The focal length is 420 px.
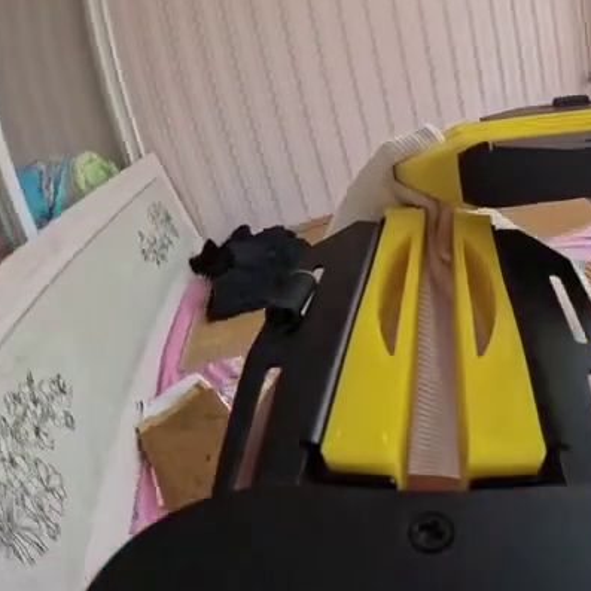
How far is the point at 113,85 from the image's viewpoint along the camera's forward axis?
184.5 centimetres

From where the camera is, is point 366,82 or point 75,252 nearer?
point 75,252

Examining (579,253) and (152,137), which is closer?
(579,253)

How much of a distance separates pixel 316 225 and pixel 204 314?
0.72m

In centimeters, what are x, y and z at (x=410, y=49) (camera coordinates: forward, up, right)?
(181.7, 123.1, 51.8)

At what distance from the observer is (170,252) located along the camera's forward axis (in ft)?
5.97

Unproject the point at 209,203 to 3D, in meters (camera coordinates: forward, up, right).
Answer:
(2.179, 0.453, -0.459)

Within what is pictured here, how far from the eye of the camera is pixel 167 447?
1.08 meters

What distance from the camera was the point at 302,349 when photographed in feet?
0.28

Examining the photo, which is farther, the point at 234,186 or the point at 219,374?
the point at 234,186

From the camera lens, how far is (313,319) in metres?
0.09

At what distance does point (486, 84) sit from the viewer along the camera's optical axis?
1.88m

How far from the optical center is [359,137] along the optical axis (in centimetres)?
205.5

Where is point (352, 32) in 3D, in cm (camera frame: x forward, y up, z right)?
(178.0, 126.7, 20.5)

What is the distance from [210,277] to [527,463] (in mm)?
1906

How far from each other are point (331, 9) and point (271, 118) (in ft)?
2.00

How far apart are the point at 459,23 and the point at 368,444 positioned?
2.31 metres

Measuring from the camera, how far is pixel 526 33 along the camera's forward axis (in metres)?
1.72

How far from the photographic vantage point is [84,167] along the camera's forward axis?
1577 mm

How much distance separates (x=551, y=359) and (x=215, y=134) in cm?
214.9

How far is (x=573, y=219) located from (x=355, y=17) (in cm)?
141.9
